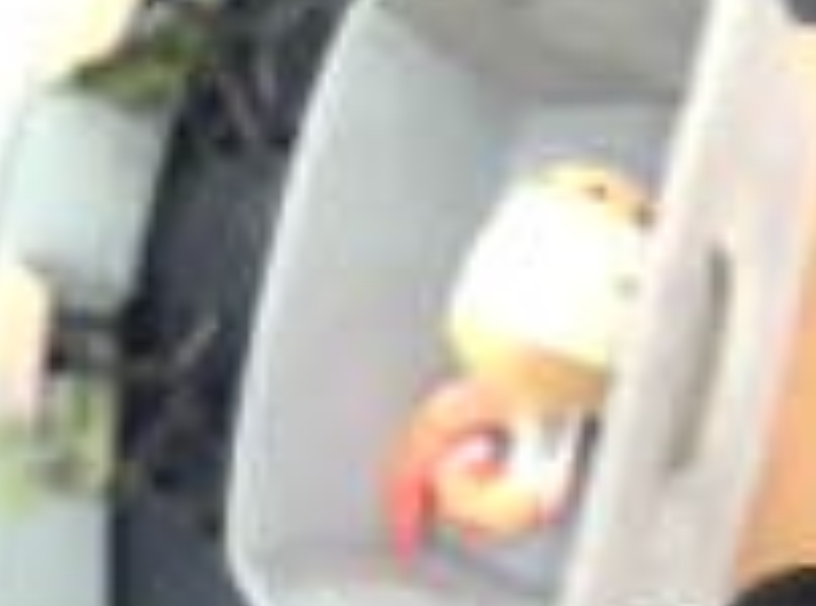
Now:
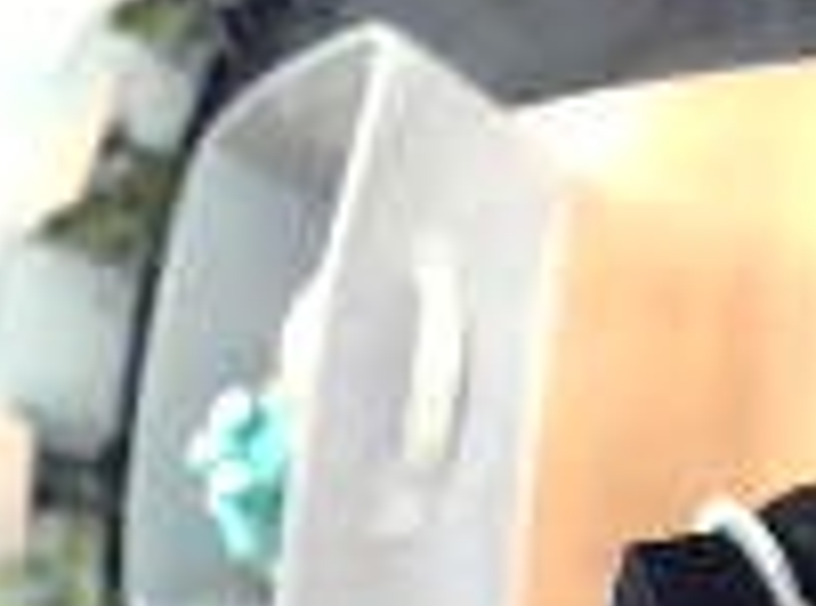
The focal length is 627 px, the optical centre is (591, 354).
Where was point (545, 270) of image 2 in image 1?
[803, 233]
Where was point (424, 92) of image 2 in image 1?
[756, 10]
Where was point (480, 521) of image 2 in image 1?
[715, 517]
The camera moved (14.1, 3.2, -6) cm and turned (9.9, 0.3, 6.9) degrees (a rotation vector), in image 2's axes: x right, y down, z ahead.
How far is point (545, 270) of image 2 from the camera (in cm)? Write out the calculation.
In image 1: (803, 233)
Lens distortion: too large to triangulate
Estimated depth ~ 40.5 cm
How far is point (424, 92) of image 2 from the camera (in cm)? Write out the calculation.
In image 1: (756, 10)
Lens distortion: too large to triangulate
Estimated depth ~ 31.7 cm
